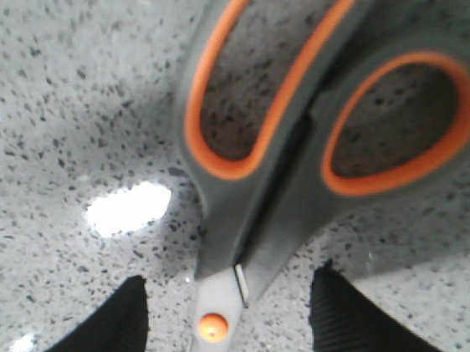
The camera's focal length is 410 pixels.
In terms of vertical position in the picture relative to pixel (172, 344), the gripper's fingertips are further up.
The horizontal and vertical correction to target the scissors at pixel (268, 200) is 1.0 centimeters to the right and 2.6 centimeters up.
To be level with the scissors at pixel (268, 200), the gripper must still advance 1.4 centimeters.
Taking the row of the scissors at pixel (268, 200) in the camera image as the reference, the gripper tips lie below it.
